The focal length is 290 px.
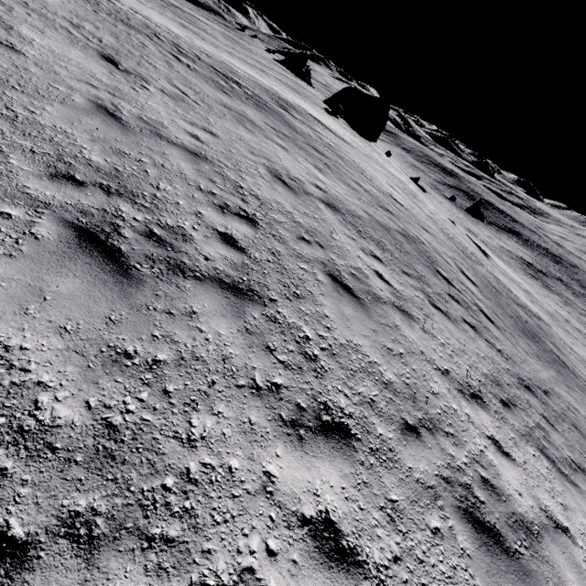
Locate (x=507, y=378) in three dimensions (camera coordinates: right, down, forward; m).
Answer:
(5.81, 2.31, 7.92)

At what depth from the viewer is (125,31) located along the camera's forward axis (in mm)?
11844

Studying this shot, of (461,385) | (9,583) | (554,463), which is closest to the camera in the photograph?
(9,583)

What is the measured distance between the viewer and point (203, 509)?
2.25m

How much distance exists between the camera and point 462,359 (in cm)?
684

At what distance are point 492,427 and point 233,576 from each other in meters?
5.35

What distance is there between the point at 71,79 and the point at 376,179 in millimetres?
15234

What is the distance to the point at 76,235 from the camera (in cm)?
345

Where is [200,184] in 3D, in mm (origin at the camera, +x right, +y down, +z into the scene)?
(-1813, -2138, 5773)

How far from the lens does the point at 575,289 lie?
208 ft

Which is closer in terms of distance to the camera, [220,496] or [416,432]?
[220,496]

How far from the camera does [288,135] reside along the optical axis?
13492 mm

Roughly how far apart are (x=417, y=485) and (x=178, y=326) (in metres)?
3.38

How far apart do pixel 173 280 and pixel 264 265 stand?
166cm

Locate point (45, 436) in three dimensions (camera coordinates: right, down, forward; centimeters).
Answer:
(-178, 103, 211)

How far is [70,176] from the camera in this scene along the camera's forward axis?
4098 mm

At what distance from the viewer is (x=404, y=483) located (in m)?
3.40

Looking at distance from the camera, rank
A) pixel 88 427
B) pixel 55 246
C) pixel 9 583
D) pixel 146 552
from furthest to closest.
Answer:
pixel 55 246
pixel 88 427
pixel 146 552
pixel 9 583

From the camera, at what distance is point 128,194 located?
14.6 ft

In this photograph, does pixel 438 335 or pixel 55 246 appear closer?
pixel 55 246

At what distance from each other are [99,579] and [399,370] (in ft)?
14.3

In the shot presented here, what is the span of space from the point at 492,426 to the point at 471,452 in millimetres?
1475
